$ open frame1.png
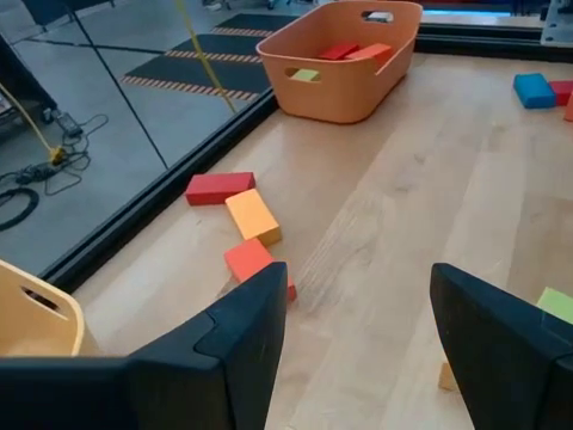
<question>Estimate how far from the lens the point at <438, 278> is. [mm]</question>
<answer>Depth: 96 millimetres.</answer>
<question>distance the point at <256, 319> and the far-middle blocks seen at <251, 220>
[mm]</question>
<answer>250 millimetres or so.</answer>
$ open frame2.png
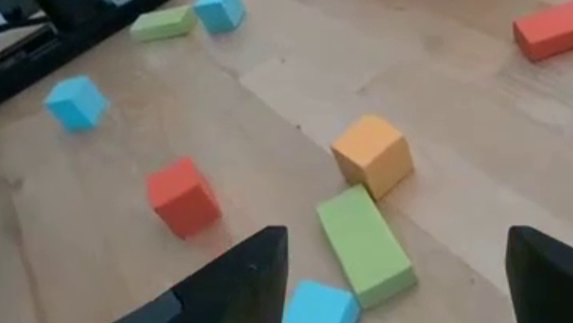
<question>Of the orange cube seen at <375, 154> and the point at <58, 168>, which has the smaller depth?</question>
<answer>The orange cube seen at <375, 154> is in front.</answer>
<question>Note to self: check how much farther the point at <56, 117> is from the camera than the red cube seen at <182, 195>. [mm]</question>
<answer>by 149 millimetres</answer>
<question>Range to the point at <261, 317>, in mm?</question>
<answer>87 millimetres, roughly.</answer>
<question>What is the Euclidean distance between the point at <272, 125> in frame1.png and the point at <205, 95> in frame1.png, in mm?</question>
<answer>~2295 millimetres</answer>
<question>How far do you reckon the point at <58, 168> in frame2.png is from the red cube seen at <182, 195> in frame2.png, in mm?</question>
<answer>roughly 172 millimetres</answer>
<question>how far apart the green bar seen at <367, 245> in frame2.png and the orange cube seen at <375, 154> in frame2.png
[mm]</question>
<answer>approx 49 millimetres</answer>
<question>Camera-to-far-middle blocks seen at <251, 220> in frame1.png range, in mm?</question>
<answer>About 325 millimetres.</answer>
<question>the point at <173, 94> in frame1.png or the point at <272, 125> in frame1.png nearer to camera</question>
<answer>Pretty sure it's the point at <272, 125> in frame1.png.</answer>
